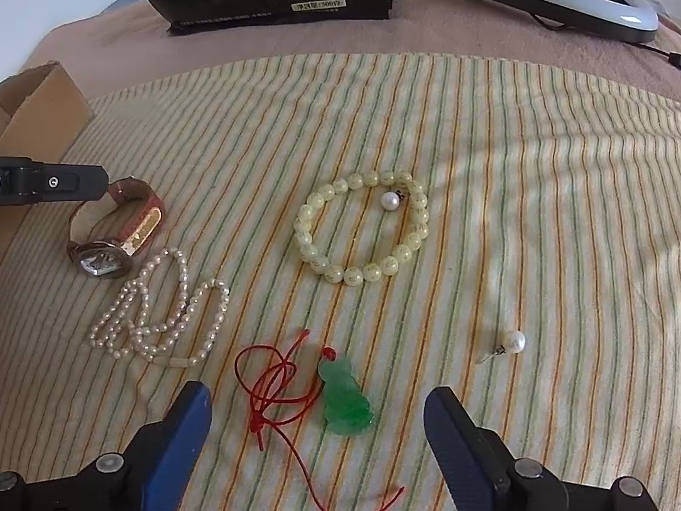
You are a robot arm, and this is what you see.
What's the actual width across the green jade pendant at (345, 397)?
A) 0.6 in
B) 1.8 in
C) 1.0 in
A
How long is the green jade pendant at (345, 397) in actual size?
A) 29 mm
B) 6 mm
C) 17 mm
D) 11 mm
A
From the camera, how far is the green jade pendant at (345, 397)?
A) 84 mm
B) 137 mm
B
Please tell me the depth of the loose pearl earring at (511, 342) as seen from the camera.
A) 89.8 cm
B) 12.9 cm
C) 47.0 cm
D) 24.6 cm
B
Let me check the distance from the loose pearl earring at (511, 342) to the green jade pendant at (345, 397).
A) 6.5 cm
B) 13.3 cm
A
